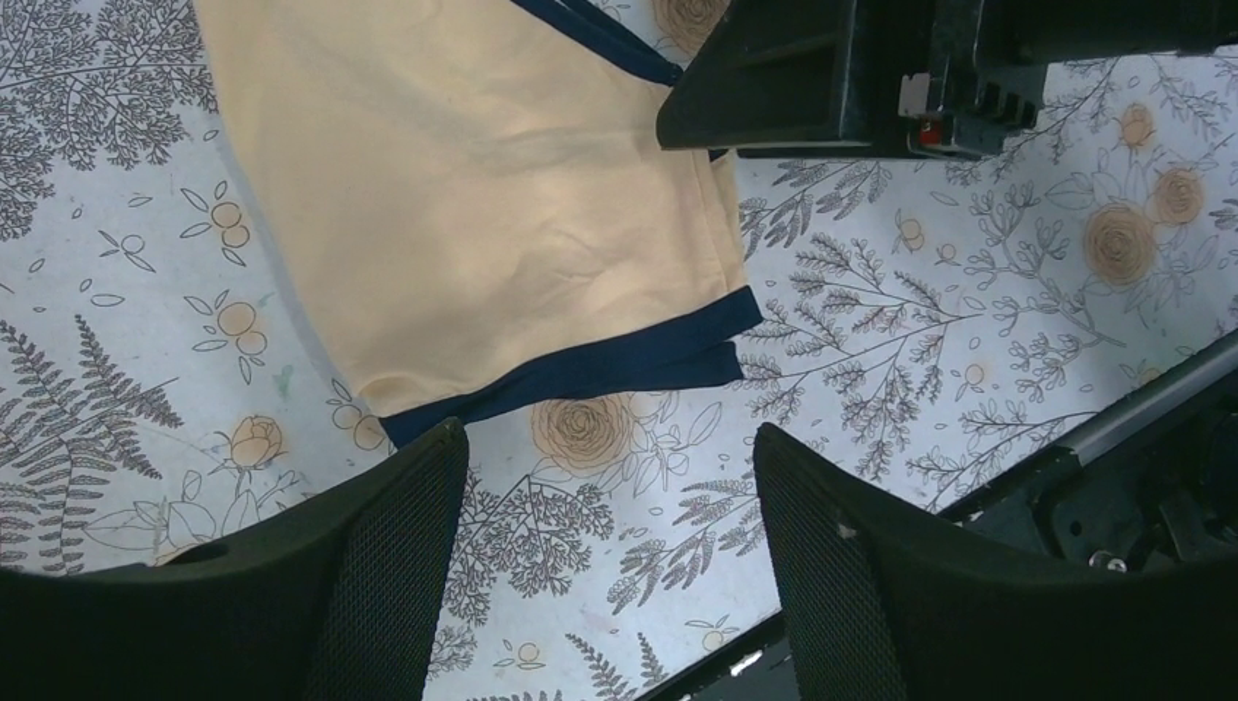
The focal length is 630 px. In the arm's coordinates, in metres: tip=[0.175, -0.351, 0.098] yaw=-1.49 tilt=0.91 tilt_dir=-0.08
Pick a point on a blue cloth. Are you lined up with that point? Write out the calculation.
Blue cloth: at (672, 357)
Spot straight below the gripper: (568, 411)
Offset right in the image ≈ 0.038 m
Offset up in the image ≈ 0.021 m
Image right, in the arm's axes = (cos(yaw), sin(yaw)) = (cos(-1.49), sin(-1.49)) = (0.081, -0.997)
Image up, in the arm's axes = (-sin(yaw), cos(yaw)) = (0.997, 0.081)
Move = offset right * image right + offset up * image up = 0.038 * (0.081, -0.997) + 0.021 * (0.997, 0.081) = (0.024, -0.036) m
Target = tip + move = (0.175, -0.351) + (0.024, -0.036) = (0.199, -0.387) m
Distance to move = sqrt(0.024^2 + (-0.036)^2) = 0.043 m
Lined up (within 0.02 m)? 0.043 >= 0.02, so no
